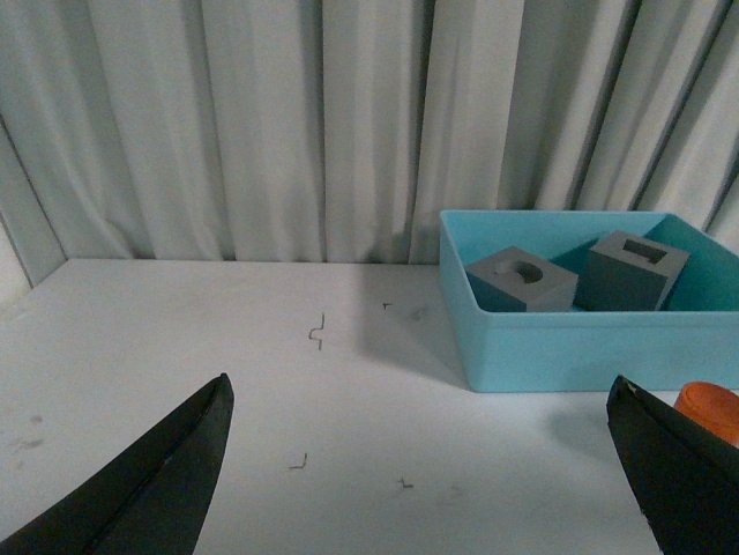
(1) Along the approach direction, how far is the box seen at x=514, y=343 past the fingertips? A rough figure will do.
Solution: 10in
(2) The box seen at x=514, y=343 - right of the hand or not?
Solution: yes
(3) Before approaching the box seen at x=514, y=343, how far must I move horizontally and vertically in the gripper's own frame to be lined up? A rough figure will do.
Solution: right by 5in and down by 7in
